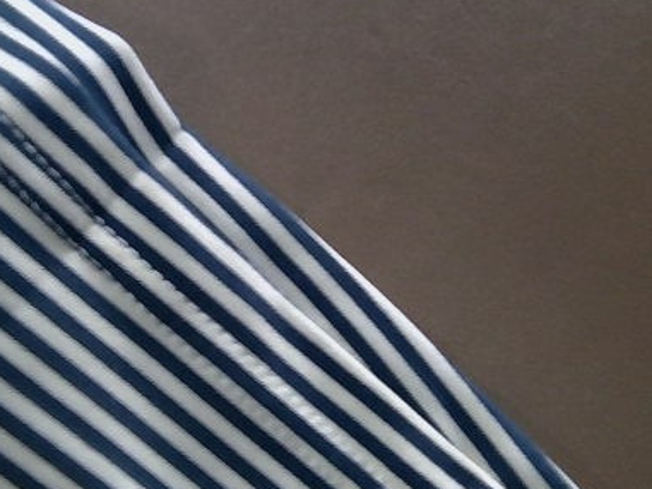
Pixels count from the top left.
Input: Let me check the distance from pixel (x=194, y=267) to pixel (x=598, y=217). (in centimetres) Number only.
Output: 8.0
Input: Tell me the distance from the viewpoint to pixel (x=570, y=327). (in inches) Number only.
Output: 6.2
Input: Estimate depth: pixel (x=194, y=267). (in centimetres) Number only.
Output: 14.3
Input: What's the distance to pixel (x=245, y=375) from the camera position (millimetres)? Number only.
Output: 142
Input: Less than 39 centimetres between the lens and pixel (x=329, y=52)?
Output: yes
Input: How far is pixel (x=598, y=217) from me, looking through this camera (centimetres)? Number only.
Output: 16.3
